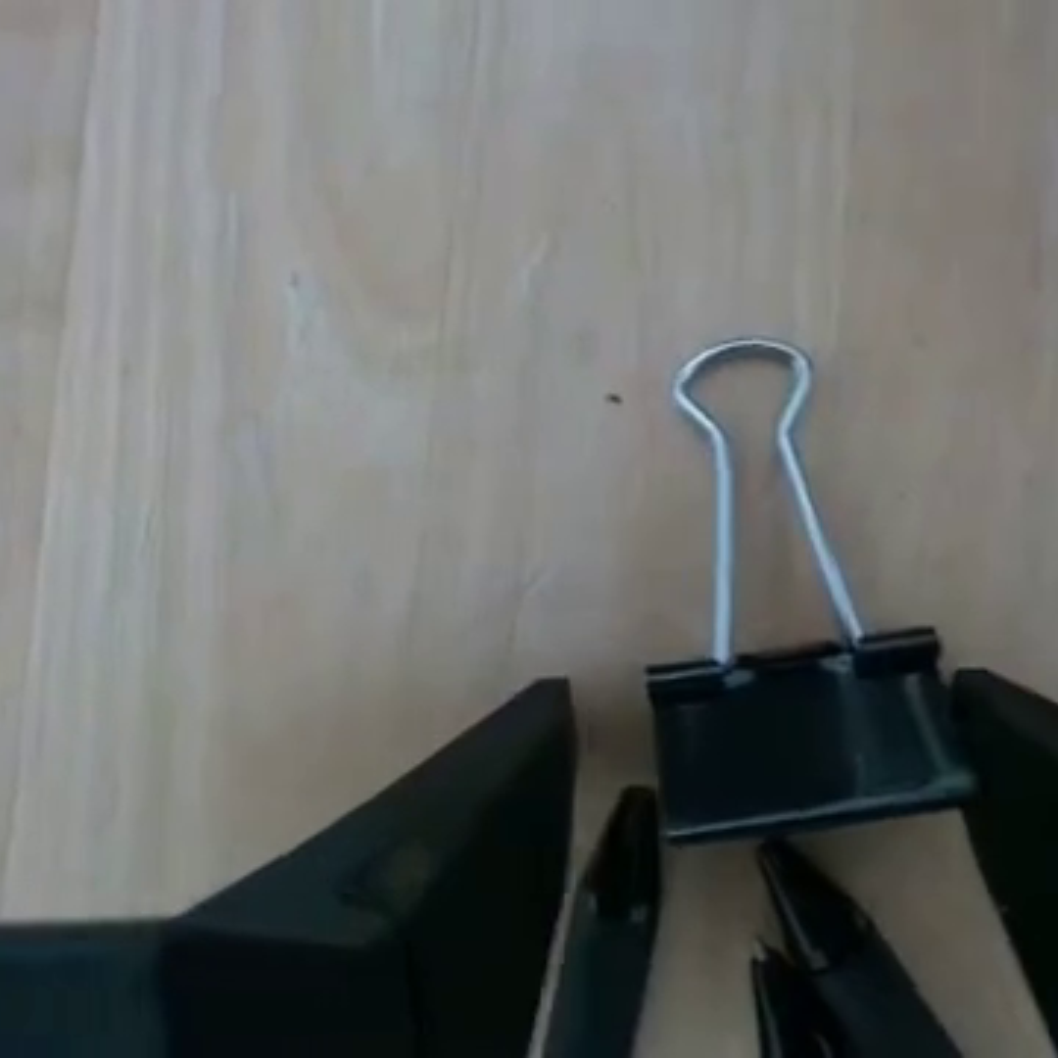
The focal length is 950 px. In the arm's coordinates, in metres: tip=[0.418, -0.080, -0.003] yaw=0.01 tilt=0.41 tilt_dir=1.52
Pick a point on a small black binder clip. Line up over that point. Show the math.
Small black binder clip: at (797, 747)
Going straight down, the gripper lands at: (754, 703)
Error right in the image ≈ 0.004 m
Error up in the image ≈ -0.004 m
Image right, in the arm's axes = (cos(yaw), sin(yaw)) = (cos(0.01), sin(0.01)) = (1.000, 0.010)
Image up, in the arm's axes = (-sin(yaw), cos(yaw)) = (-0.010, 1.000)
Move = error right × image right + error up × image up = 0.004 × (1.000, 0.010) + (-0.004) × (-0.010, 1.000) = (0.004, -0.004) m
New position = tip + move = (0.418, -0.080) + (0.004, -0.004) = (0.422, -0.084) m
Length of the move = √(0.004² + (-0.004)²) = 0.006 m
Already lined up (within 0.02 m)? 0.006 < 0.02, so yes
